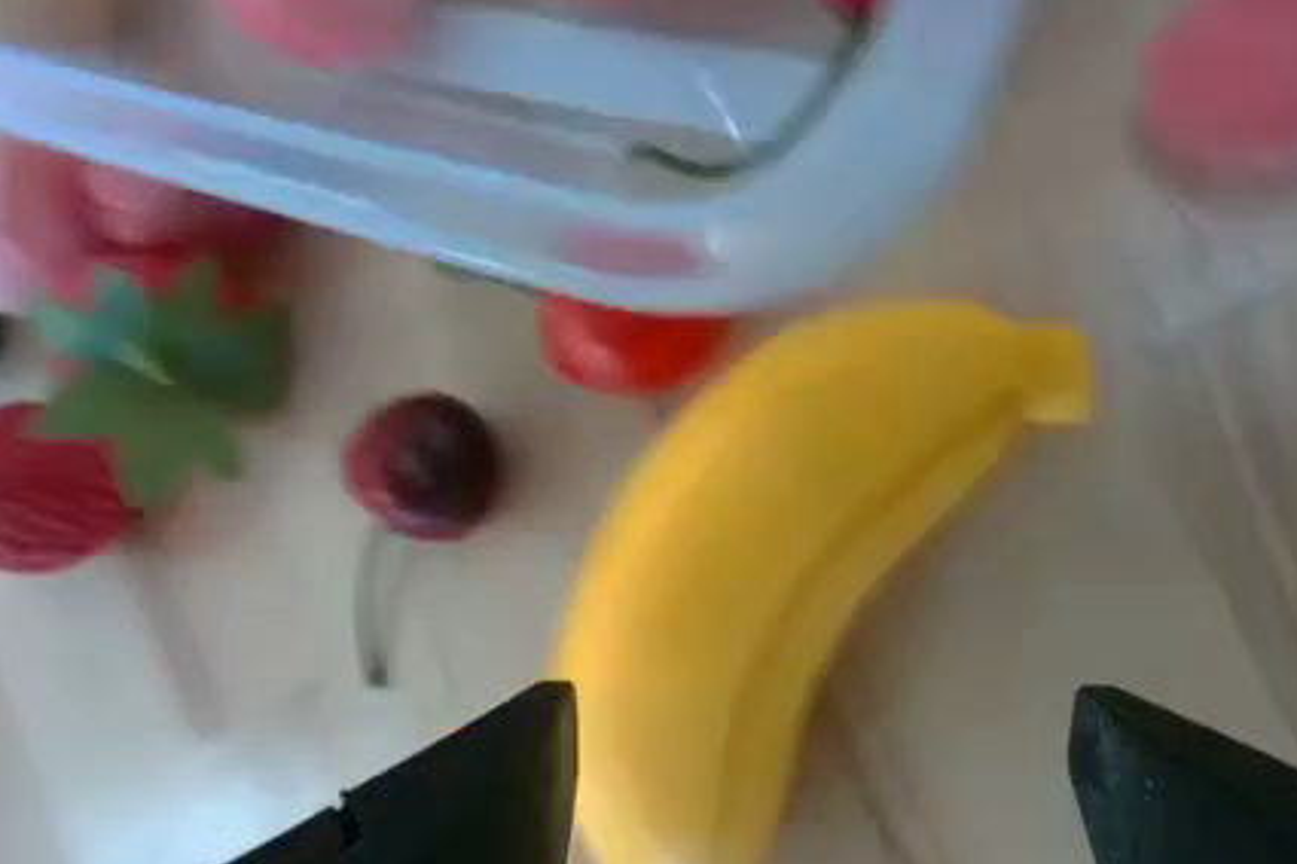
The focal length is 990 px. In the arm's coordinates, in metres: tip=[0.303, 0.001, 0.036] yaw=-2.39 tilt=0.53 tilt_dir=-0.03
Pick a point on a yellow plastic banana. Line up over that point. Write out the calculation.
Yellow plastic banana: at (776, 575)
Going straight down, the gripper lands at: (901, 688)
Gap right in the picture: about -0.008 m
Gap up in the picture: about 0.017 m
Picture right, in the arm's axes = (cos(yaw), sin(yaw)) = (cos(-2.39), sin(-2.39)) = (-0.731, -0.683)
Picture up, in the arm's axes = (-sin(yaw), cos(yaw)) = (0.683, -0.731)
Move = gap right * picture right + gap up * picture up = -0.008 * (-0.731, -0.683) + 0.017 * (0.683, -0.731) = (0.017, -0.007) m
Goal = tip + move = (0.303, 0.001) + (0.017, -0.007) = (0.320, -0.006) m
Length of the move = sqrt(0.017^2 + (-0.007)^2) = 0.018 m
Already lined up (within 0.02 m)? 0.018 < 0.02, so yes
